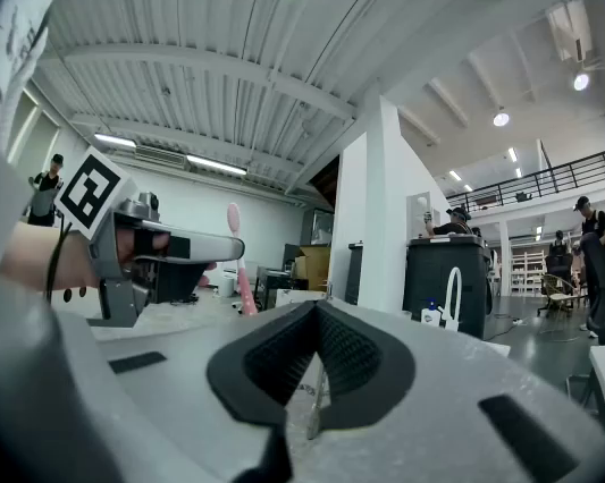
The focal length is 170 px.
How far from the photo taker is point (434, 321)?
0.64m

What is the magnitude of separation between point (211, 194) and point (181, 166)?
3.354 feet

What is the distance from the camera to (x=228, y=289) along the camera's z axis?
3.76 m

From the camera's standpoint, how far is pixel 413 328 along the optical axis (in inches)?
2.75

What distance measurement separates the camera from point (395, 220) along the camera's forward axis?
3.560 ft

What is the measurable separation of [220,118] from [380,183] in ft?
8.24

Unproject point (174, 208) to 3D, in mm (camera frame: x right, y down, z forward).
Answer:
(-3191, -738, 3672)

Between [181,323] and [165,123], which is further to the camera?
[165,123]

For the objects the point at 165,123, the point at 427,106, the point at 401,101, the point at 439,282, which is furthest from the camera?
the point at 427,106

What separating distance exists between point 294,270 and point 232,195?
2.88 metres

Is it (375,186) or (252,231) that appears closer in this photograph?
(375,186)

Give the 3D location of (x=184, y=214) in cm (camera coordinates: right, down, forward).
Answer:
(-292.9, -58.5, 377.3)

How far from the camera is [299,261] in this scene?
7.892 feet

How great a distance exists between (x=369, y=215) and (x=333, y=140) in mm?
1450

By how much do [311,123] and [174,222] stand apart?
3.86 meters

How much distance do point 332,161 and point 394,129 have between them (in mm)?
1555

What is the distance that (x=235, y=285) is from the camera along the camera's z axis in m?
3.90

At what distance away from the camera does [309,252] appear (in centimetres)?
222.8

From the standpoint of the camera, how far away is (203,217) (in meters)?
3.95

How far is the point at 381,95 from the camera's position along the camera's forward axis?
116.9 centimetres

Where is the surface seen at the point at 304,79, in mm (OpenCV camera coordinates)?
(-3, -1726, 1361)

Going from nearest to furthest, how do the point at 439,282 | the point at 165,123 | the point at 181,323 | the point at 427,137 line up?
the point at 439,282
the point at 181,323
the point at 165,123
the point at 427,137
